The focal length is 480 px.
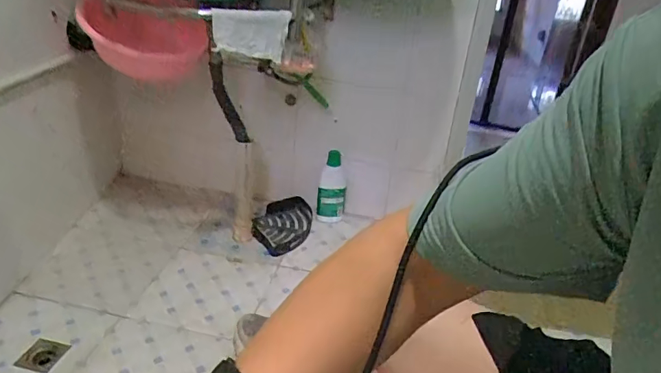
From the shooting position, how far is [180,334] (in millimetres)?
1083

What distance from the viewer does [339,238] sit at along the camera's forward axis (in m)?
1.502

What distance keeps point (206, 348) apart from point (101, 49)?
741 mm

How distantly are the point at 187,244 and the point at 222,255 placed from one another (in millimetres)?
100

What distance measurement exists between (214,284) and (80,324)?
1.004 ft

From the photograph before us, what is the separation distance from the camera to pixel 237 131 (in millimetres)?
1312

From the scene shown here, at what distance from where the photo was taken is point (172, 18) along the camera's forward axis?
1.004 m

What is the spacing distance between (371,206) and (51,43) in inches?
40.33

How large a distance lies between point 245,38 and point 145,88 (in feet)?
1.464

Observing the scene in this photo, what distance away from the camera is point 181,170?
1.510 m

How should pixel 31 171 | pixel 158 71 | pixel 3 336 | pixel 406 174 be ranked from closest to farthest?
pixel 3 336, pixel 158 71, pixel 31 171, pixel 406 174

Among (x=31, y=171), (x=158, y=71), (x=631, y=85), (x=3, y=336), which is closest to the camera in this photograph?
(x=631, y=85)

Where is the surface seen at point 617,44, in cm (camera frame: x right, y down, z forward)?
(15.1, -7.5, 25.1)

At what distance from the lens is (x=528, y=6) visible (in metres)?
2.149

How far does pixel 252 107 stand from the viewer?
1305 millimetres

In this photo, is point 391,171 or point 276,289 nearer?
point 276,289

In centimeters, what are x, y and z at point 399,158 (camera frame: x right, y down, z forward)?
(22.8, -9.3, 156.9)

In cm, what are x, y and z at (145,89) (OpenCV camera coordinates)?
(-49.6, -25.9, 127.7)

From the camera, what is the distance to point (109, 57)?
1.168 metres

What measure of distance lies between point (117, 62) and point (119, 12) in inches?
6.53

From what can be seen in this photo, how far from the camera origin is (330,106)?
1261 mm

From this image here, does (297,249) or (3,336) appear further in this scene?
(297,249)

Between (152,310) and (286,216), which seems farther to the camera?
(286,216)
